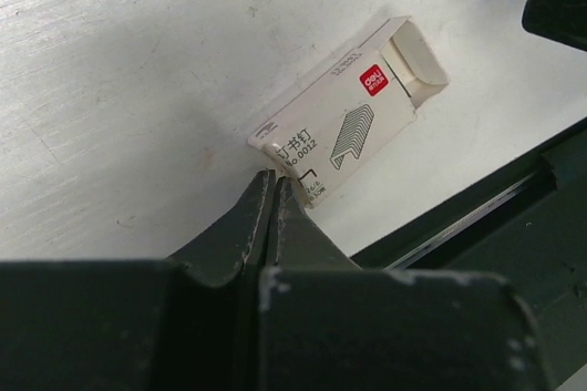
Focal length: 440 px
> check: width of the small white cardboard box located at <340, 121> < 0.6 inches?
No.
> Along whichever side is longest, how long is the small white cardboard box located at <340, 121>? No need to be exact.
Approx. 3 inches.
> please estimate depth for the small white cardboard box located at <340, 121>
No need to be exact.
Approx. 6 inches.
